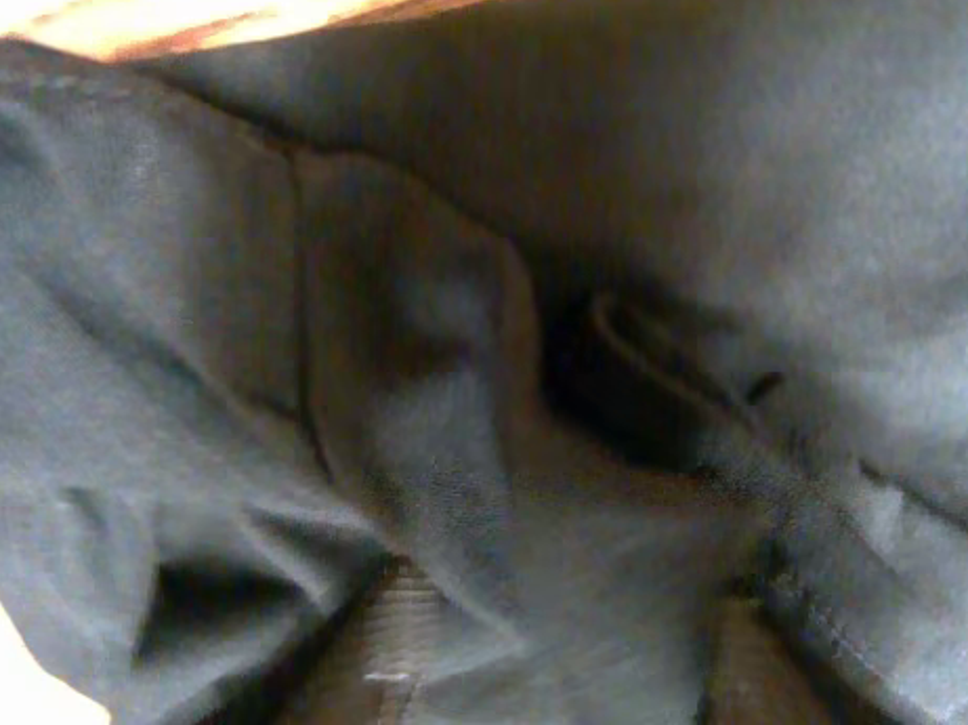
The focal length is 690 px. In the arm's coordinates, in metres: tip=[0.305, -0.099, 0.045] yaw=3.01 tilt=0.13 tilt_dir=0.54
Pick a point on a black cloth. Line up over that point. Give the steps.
Black cloth: at (882, 169)
Where the gripper would land: (572, 498)
Gap right in the picture ≈ 0.046 m
Gap up in the picture ≈ 0.048 m
Picture right, in the arm's axes = (cos(yaw), sin(yaw)) = (cos(3.01), sin(3.01)) = (-0.991, 0.131)
Picture up, in the arm's axes = (-sin(yaw), cos(yaw)) = (-0.131, -0.991)
Move = gap right × picture right + gap up × picture up = 0.046 × (-0.991, 0.131) + 0.048 × (-0.131, -0.991) = (-0.052, -0.042) m
New position = tip + move = (0.305, -0.099) + (-0.052, -0.042) = (0.253, -0.141) m
Distance to move = √((-0.052)² + (-0.042)²) = 0.067 m
Lined up to begin with (within 0.02 m)? 0.067 ≥ 0.02, so no
